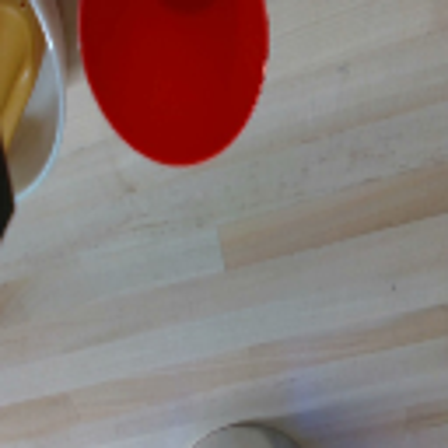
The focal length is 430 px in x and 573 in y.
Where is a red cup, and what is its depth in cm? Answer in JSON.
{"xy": [176, 82], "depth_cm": 21.2}
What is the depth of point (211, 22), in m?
0.223
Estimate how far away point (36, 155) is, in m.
0.244
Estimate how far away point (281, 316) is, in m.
0.368
